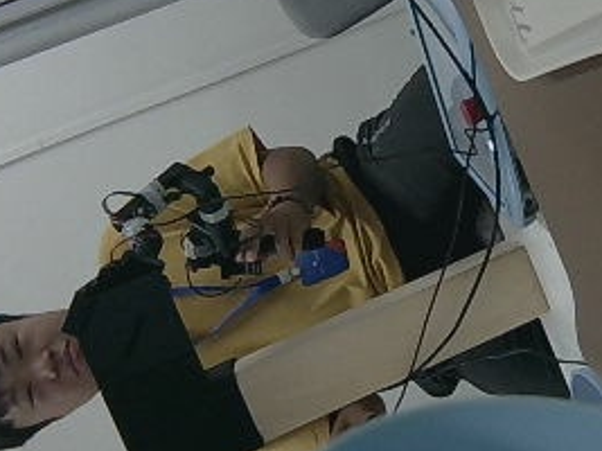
1. Need to know if the spot at pixel <350, 145> is further from the camera than the spot at pixel <346, 316>. True or false?
True
2. Need to know if the spot at pixel <14, 3> is further from the camera than the spot at pixel <154, 352>. True or false?
False
3. Need to know if the spot at pixel <436, 217> is further from the camera than the spot at pixel <481, 260>. True or false?
True
4. Less than 2.6 metres from the camera: is that where the spot at pixel <280, 429> is? True or false?
True
5. The spot at pixel <280, 429> to the spot at pixel <481, 260>, how far (metres)? Just the number.
0.33
6. What's the distance between the spot at pixel <154, 352> and the spot at pixel <346, 316> (metres)? Just the number.
0.24
7. Distance between the spot at pixel <350, 145> and the spot at pixel <14, 3> please
Measure in metres. Just the number.
1.15
